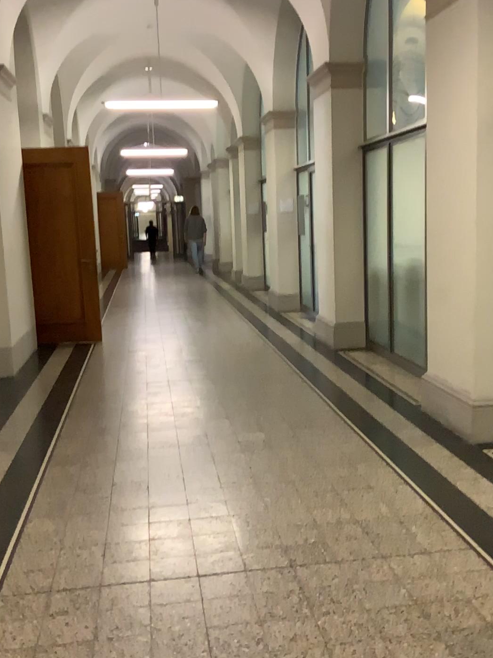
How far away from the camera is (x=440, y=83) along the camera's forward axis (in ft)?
16.2

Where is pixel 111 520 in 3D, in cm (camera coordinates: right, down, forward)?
(-66, 94, 372)

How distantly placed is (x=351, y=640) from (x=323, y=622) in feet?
0.48

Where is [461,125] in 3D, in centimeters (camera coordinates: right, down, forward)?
(136, -129, 473)

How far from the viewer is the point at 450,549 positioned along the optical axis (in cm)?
328

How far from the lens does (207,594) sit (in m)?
2.97

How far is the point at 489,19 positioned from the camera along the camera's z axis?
4.48 meters

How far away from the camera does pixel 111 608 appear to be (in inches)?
114

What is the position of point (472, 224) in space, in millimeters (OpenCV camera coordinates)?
(1414, -658, 4684)

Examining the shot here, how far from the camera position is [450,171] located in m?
4.89

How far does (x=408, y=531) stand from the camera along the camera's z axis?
11.4 feet

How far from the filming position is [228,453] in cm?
466

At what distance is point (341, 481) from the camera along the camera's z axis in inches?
163
